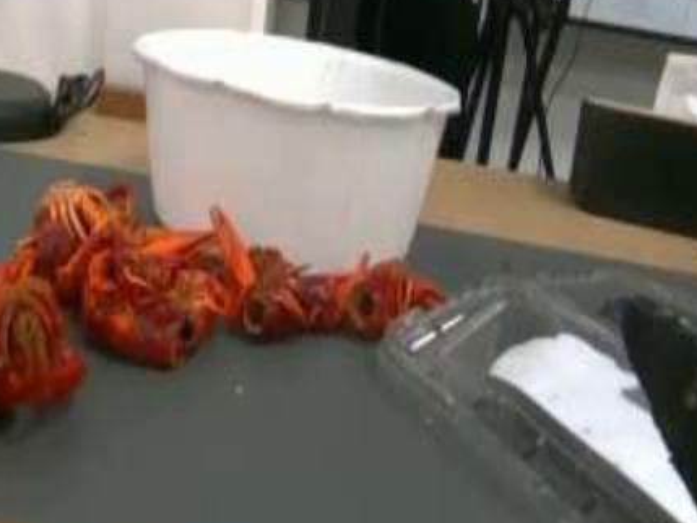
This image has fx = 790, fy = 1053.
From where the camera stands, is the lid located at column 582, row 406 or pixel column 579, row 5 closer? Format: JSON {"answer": "lid located at column 582, row 406"}
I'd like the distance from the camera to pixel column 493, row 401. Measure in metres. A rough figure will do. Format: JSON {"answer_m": 0.38}
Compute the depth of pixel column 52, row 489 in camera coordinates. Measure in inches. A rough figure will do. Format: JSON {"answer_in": 11}
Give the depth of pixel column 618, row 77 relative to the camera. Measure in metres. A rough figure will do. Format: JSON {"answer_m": 2.76}
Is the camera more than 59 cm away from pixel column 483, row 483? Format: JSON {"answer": false}
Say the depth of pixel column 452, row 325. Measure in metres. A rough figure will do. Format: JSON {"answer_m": 0.44}
